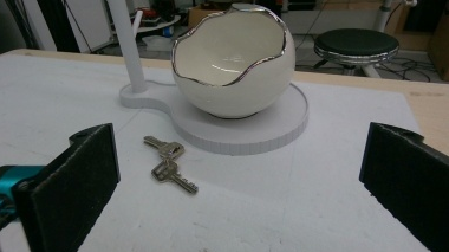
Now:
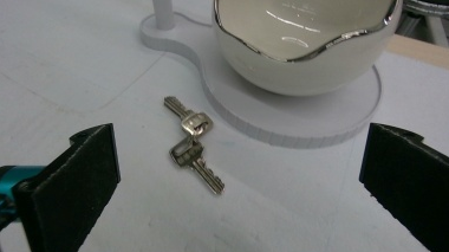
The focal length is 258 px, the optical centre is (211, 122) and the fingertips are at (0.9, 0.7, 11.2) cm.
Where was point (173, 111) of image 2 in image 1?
[151, 145]
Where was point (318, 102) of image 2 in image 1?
[262, 118]
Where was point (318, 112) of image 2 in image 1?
[263, 124]
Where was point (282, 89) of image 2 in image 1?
[232, 111]
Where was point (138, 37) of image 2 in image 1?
[119, 101]
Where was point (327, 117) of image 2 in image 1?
[271, 126]
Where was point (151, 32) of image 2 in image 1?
[129, 95]
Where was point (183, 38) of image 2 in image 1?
[155, 95]
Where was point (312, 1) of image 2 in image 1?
[242, 54]
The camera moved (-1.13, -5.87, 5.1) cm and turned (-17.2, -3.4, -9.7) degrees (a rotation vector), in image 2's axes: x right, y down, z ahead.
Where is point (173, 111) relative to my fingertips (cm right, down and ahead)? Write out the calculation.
In image 1: (151, 145)
Lens distortion: small
Corrected for the turn = (151, 145) rotated by (17.2, 3.4, 9.7) degrees = (169, 58)
Shift in y = 58 - 111 = -53 px
Pixels from centre = 58 - 122 = -64 px
Depth = (focal length * move down - pixels from centre * move ahead) / shift = (258 * (-5.87) - (-64) * 5.1) / (-53) = (-1514.46 - (-326.4)) / (-53) = -1188.06 / (-53) = 22.4 cm
Right of the camera = (x - centre x) * depth / focal length = (173 - 211) * 22.4 / 258 = -3.3 cm
Down from the camera = (y - centre y) * depth / focal length = (111 - 122) * 22.4 / 258 = -1.0 cm
From the fingertips = (right, down, depth) - fingertips = (-3.3, -1.0, 22.4) - (0.9, 0.7, 11.2) = (-4.2, -1.7, 11.2) cm
Would the fingertips close on that exact spot? no
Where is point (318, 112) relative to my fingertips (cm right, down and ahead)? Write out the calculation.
In image 1: (263, 124)
Lens distortion: small
Corrected for the turn = (263, 124) rotated by (17.2, 3.4, 9.7) degrees = (287, 55)
Shift in y = 55 - 112 = -57 px
Pixels from centre = 55 - 122 = -67 px
Depth = (focal length * move down - pixels from centre * move ahead) / shift = (258 * (-5.87) - (-67) * 5.1) / (-57) = (-1514.46 - (-341.7)) / (-57) = -1172.76 / (-57) = 20.6 cm
Right of the camera = (x - centre x) * depth / focal length = (318 - 211) * 20.6 / 258 = 8.5 cm
Down from the camera = (y - centre y) * depth / focal length = (112 - 122) * 20.6 / 258 = -0.8 cm
From the fingertips = (right, down, depth) - fingertips = (8.5, -0.8, 20.6) - (0.9, 0.7, 11.2) = (7.6, -1.5, 9.4) cm
Would the fingertips close on that exact spot? no
